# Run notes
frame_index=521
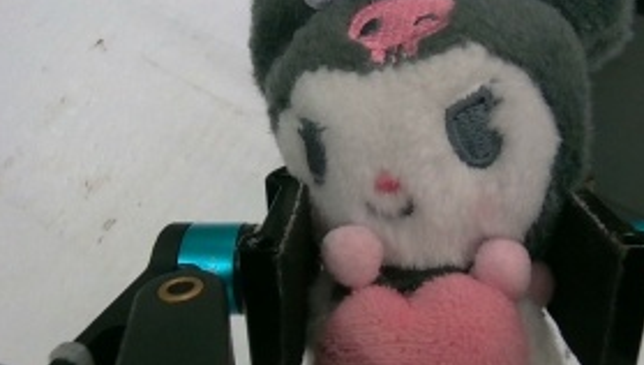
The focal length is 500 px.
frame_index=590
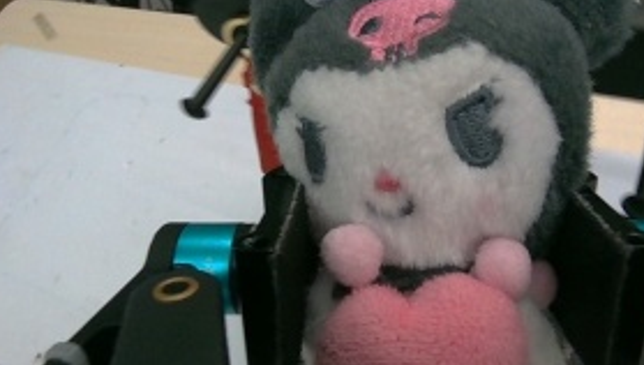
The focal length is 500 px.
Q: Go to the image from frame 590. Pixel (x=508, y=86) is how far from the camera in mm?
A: ~65 mm.
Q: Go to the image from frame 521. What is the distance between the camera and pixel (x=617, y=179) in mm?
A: ~242 mm.
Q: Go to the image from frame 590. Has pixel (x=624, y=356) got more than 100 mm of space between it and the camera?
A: Nope.
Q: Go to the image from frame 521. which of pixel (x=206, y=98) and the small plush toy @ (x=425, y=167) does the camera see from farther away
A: Pixel (x=206, y=98).
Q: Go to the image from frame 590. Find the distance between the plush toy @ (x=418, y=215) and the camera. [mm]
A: ~72 mm.
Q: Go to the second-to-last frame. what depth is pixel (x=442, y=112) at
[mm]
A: ~69 mm.
